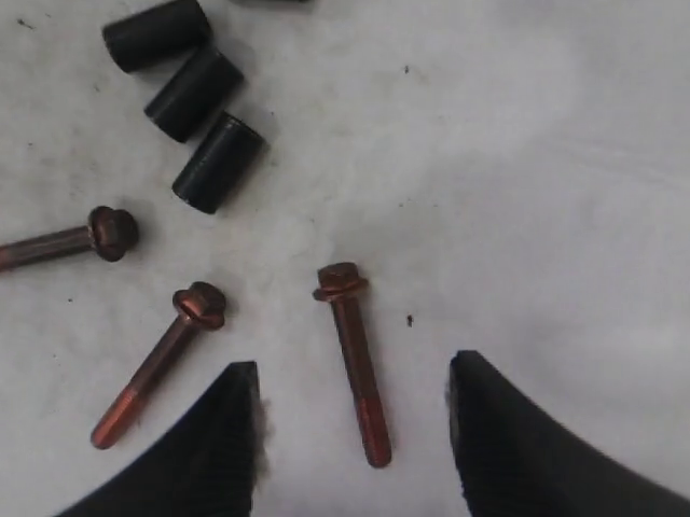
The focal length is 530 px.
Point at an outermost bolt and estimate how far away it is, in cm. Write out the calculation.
Pixel: (347, 324)
Edge pixels: (336, 263), (363, 447)
Size in pixels = √((363 - 336)² + (447 - 263)²) = 186 px
Real size ≈ 7.1 cm
Depth = focal length × real size / size in pixels = 530 × 7.1 / 186 = 20.2 cm
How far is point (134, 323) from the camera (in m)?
0.200
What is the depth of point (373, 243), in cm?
19.4
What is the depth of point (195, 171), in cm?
18.0
